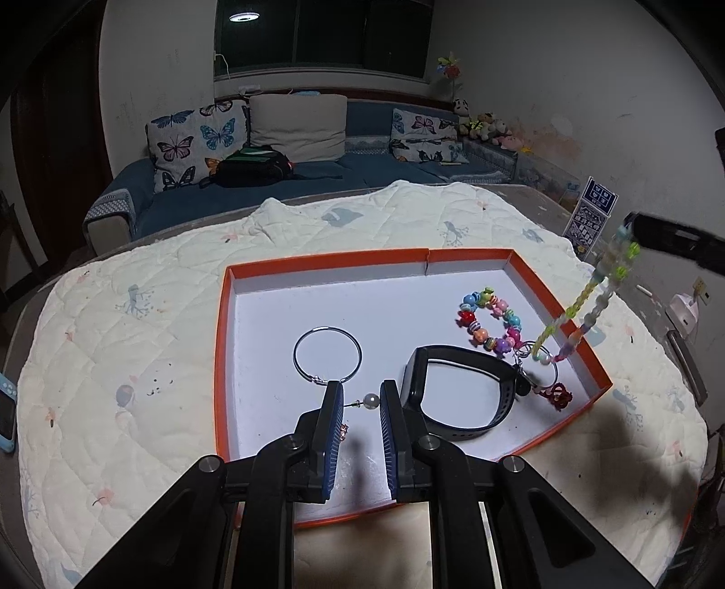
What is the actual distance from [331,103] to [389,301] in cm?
173.1

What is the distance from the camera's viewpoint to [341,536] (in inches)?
4.66

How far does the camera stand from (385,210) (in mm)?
357

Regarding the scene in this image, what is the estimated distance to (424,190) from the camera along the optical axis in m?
0.407

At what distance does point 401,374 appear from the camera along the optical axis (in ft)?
0.640

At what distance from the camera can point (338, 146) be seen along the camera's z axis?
1525 millimetres

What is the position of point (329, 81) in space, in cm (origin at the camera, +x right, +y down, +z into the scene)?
(-29.0, -199.0, 174.1)

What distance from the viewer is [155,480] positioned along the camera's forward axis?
0.383ft

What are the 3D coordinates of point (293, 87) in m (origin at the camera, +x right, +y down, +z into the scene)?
(-0.558, -1.820, 1.622)

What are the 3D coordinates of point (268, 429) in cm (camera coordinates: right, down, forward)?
(-5.8, 7.1, 15.6)

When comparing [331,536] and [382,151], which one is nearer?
[331,536]

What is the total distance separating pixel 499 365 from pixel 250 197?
1.210 metres

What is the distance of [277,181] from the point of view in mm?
1201

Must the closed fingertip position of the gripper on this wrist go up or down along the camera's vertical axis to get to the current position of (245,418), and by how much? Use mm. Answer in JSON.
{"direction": "down", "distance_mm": 31}

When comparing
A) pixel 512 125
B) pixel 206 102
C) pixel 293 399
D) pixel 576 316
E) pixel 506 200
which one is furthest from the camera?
pixel 512 125

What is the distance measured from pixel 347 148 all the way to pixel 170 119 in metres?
1.167

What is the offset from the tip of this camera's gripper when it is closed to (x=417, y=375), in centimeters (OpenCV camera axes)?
(3.3, 0.3, 3.7)

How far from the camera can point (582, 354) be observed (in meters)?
0.204

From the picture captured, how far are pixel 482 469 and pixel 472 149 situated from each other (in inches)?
93.18

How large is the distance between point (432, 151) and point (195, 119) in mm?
1552

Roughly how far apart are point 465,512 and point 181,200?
1.475 meters

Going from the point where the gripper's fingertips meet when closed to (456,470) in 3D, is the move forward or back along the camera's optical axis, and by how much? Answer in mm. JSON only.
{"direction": "back", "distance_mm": 65}

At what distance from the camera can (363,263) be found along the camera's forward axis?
0.244m

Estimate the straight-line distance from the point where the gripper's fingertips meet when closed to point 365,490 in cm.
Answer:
6.7

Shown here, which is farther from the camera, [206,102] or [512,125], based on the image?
[512,125]

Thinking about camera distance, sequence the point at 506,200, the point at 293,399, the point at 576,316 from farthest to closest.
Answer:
the point at 506,200 → the point at 576,316 → the point at 293,399

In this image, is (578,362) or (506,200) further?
(506,200)
